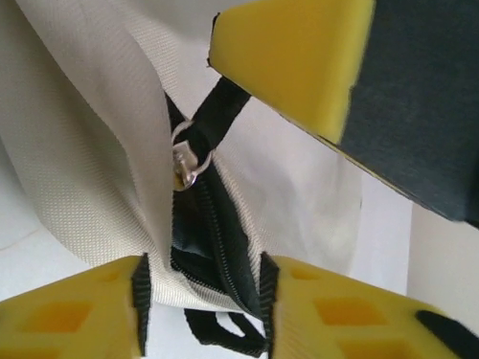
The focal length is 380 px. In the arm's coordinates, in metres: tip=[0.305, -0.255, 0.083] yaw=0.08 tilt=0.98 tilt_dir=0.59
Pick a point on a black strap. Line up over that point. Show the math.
Black strap: at (210, 333)
Spot straight below the gripper: (73, 234)
Error right in the picture ≈ 0.064 m
Error up in the picture ≈ -0.061 m
Picture right, in the arm's axes = (cos(yaw), sin(yaw)) = (cos(0.08), sin(0.08)) = (0.997, 0.080)
Picture up, in the arm's axes = (-sin(yaw), cos(yaw)) = (-0.080, 0.997)
Move = error right × picture right + error up × picture up = 0.064 × (0.997, 0.080) + (-0.061) × (-0.080, 0.997) = (0.069, -0.056) m
Target = tip + move = (0.305, -0.255) + (0.069, -0.056) = (0.374, -0.311) m
Distance to move = √(0.069² + (-0.056)²) = 0.089 m
Lined up before moving (within 0.02 m)? 0.089 ≥ 0.02, so no
